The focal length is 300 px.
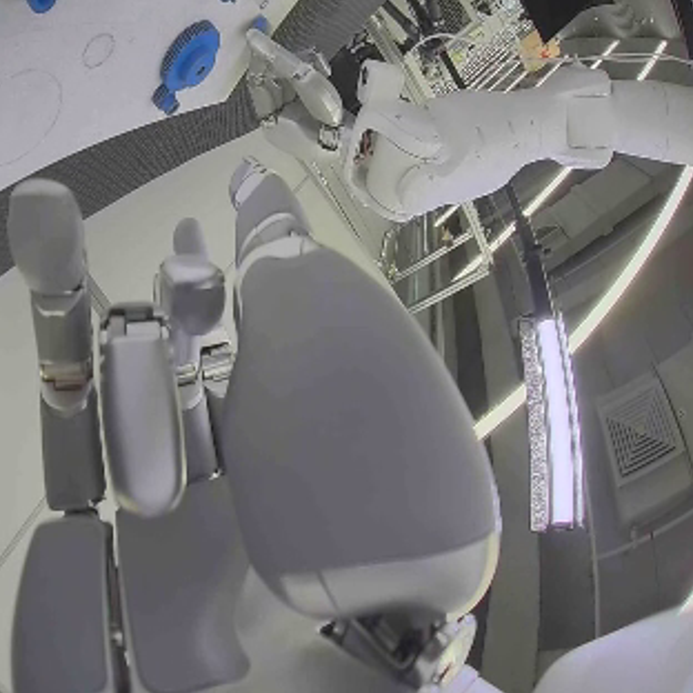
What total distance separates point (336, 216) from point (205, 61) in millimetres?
1174

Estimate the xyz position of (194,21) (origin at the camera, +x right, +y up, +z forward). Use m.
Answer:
(-0.112, 0.212, 0.161)

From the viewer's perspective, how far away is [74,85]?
10.8 cm

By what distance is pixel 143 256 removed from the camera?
898 mm

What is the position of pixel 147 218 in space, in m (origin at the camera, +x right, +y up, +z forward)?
(-0.733, 0.376, 0.904)

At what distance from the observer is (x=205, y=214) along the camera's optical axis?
106.3cm

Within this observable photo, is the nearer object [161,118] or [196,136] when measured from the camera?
[161,118]

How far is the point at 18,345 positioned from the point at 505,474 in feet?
9.67

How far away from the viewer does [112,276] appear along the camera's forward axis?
0.81 m

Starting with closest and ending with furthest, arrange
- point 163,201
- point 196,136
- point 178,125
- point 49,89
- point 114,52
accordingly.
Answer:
point 49,89 < point 114,52 < point 178,125 < point 196,136 < point 163,201

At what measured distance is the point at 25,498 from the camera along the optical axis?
63.1 cm

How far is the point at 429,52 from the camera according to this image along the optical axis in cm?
65.0

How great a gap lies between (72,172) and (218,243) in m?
0.95

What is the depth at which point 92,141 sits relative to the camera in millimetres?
169

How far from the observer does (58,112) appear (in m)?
0.11

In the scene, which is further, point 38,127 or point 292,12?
point 292,12

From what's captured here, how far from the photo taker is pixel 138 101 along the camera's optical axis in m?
0.19

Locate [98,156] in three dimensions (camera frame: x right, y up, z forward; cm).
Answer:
(-23.9, 14.8, 20.0)

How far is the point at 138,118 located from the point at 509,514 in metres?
2.67

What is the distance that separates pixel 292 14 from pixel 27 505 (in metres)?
1.42

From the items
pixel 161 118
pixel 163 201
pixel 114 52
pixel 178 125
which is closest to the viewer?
pixel 114 52

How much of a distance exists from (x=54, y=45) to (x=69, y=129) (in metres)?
0.08
